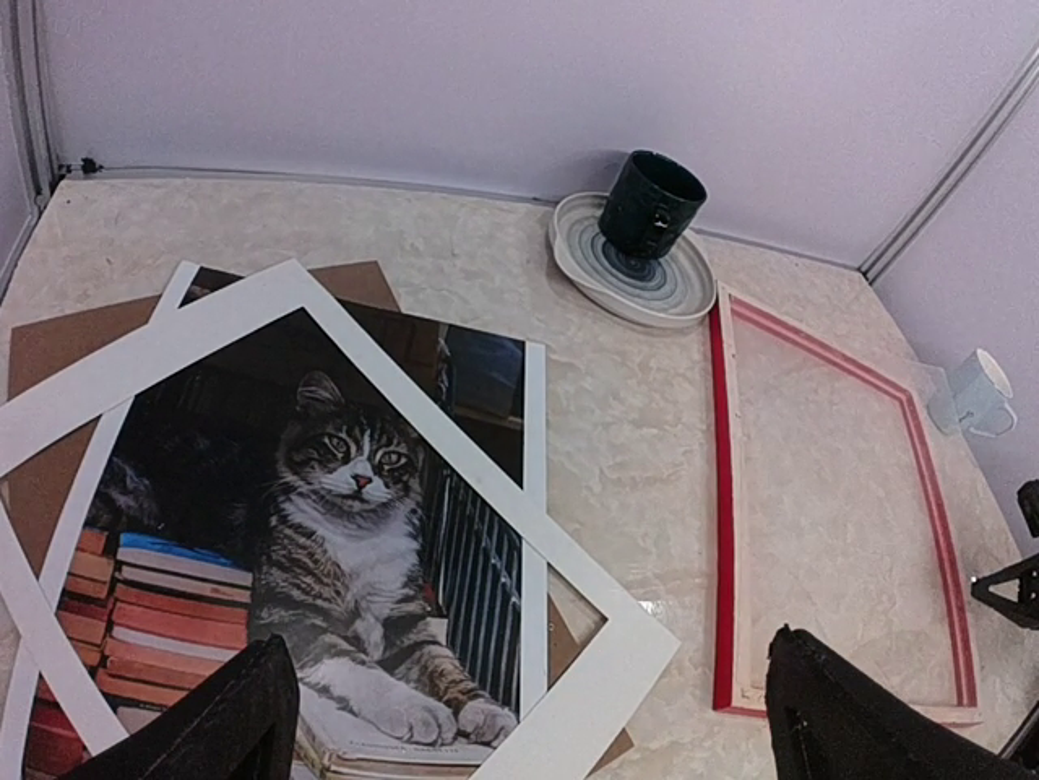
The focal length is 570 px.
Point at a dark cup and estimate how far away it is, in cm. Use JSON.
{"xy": [655, 202], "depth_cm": 51.4}
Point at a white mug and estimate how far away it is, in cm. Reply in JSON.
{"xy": [979, 397], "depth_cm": 57.4}
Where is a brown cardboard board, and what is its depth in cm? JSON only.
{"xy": [49, 345], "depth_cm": 30.7}
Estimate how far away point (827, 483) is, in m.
0.492
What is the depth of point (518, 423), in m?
0.406
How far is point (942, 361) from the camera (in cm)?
77.0
